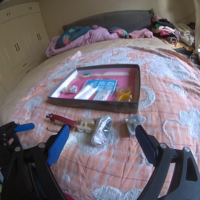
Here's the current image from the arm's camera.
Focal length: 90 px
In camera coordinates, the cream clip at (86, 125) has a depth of 8.5in.
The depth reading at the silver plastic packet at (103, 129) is 7.6in.
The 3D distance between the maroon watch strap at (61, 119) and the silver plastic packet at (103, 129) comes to 4.3in.
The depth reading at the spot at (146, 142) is 3.2in.
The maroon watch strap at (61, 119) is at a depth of 8.8in.
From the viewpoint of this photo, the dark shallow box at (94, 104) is 9.8in away.
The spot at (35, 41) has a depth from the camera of 70.4in.
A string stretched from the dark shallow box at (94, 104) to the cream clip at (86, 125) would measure 2.3in.
